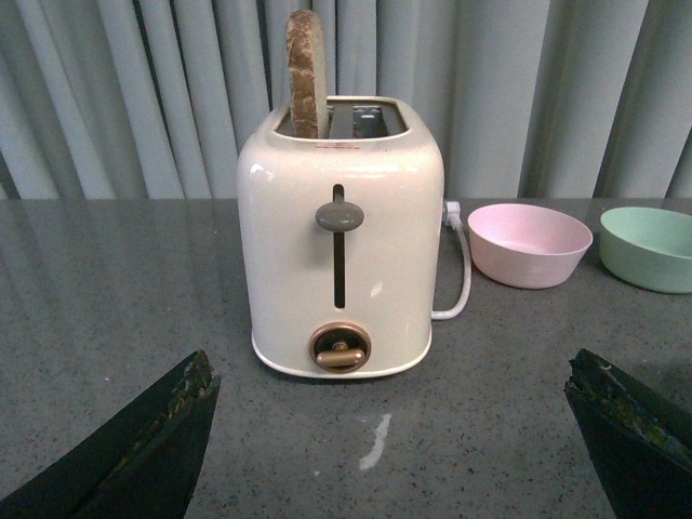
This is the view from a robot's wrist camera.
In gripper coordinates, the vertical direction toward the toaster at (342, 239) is down.
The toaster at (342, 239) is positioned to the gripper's left.
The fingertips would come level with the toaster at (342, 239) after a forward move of 13.1 centimeters.
